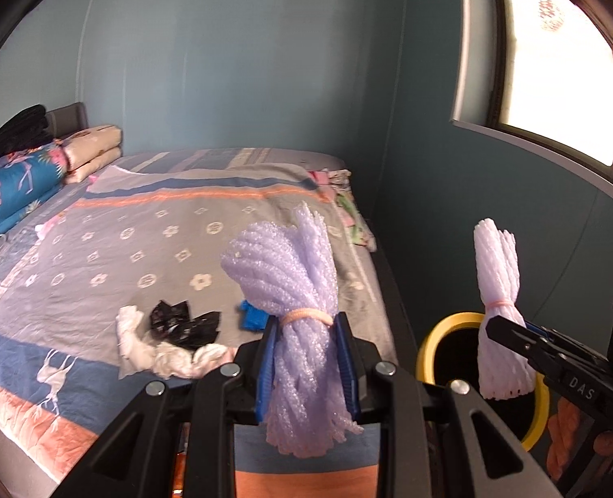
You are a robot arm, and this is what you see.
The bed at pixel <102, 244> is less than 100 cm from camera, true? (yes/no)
yes
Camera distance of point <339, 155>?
164.2 cm
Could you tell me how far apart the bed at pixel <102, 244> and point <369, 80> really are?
168.3 cm
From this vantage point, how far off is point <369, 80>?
134.1 cm
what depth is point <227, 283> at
48.3 cm
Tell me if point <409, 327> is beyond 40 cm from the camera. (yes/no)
yes
